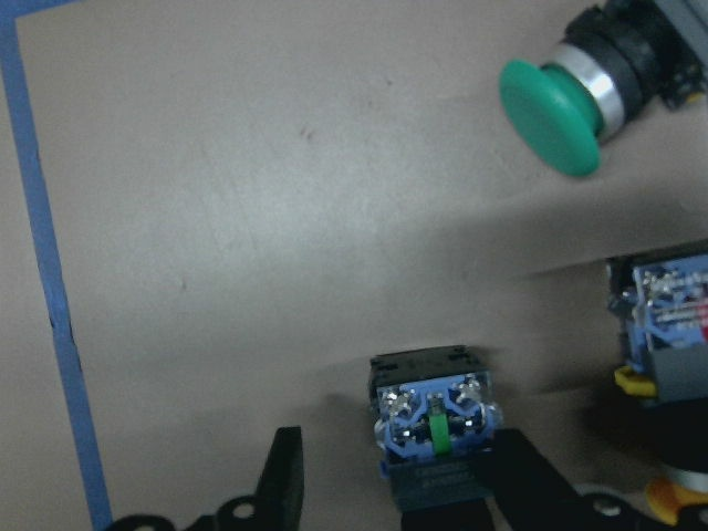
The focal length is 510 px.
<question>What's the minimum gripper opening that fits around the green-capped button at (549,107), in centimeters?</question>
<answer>3.5 centimeters</answer>
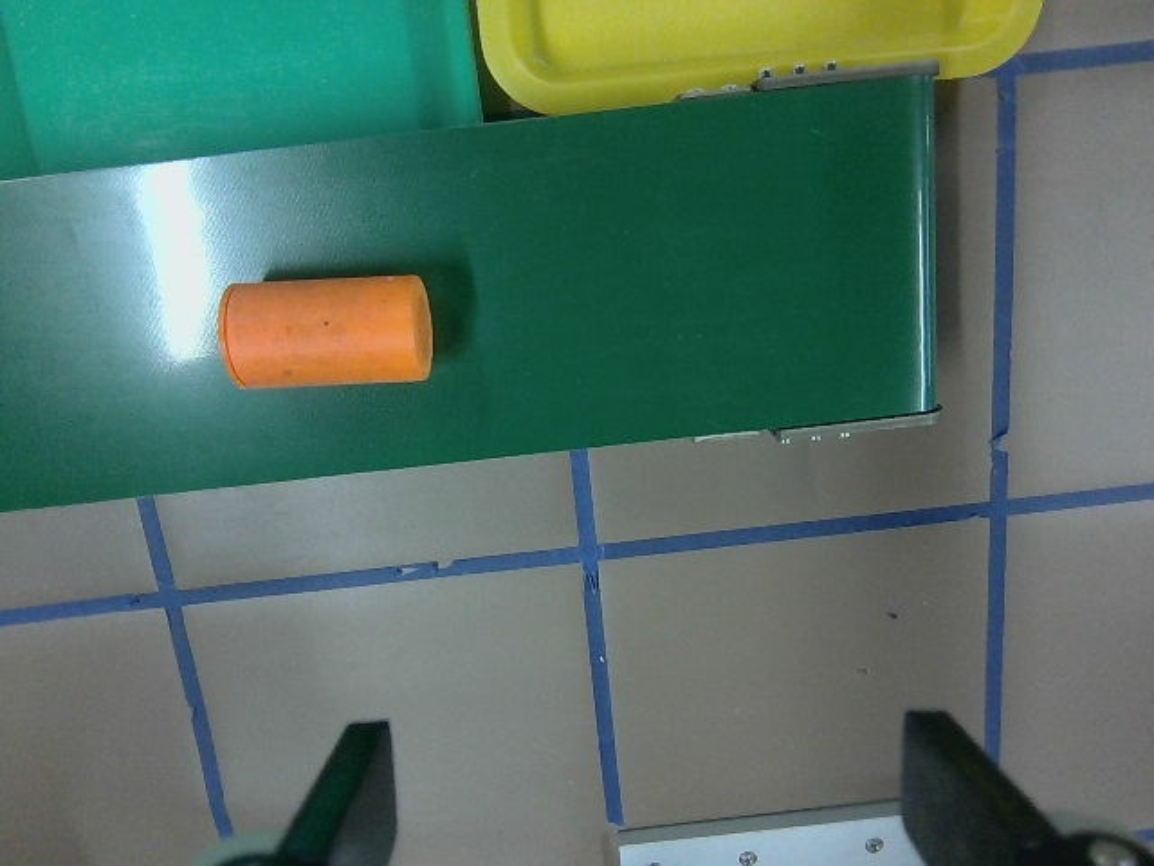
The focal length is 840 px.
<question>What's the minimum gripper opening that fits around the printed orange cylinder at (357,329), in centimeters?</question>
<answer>4.4 centimeters</answer>
